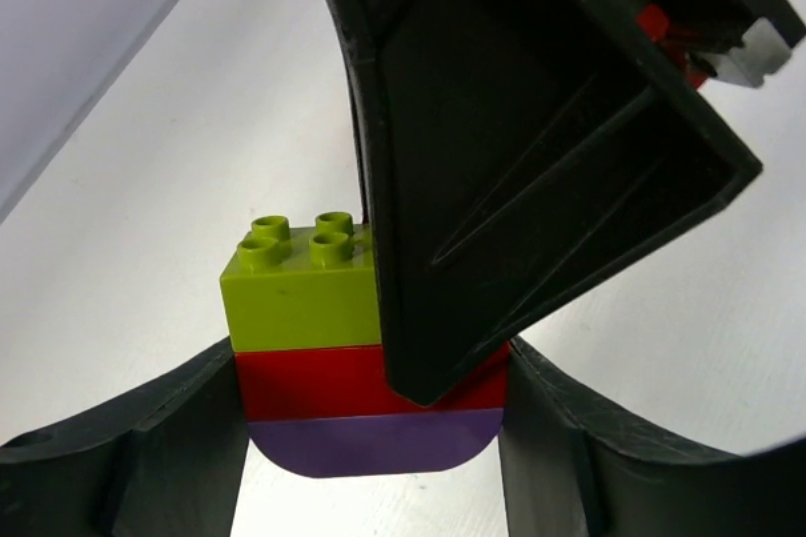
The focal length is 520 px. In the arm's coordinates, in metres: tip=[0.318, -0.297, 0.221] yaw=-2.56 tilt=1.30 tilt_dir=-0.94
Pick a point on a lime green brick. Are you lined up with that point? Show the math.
Lime green brick: pixel (296, 284)
Spot straight below the gripper: (371, 344)
Gap right in the picture ≈ -0.007 m
Gap up in the picture ≈ 0.001 m
Picture right, in the arm's axes = (cos(yaw), sin(yaw)) = (cos(-2.56), sin(-2.56)) = (-0.836, -0.549)
Picture up, in the arm's axes = (-sin(yaw), cos(yaw)) = (0.549, -0.836)
Move = gap right × picture right + gap up × picture up = -0.007 × (-0.836, -0.549) + 0.001 × (0.549, -0.836) = (0.006, 0.003) m
Target = tip + move = (0.318, -0.297) + (0.006, 0.003) = (0.324, -0.294) m
Distance to move = √(0.006² + 0.003²) = 0.007 m
Lined up (within 0.02 m)? 0.007 < 0.02, so yes
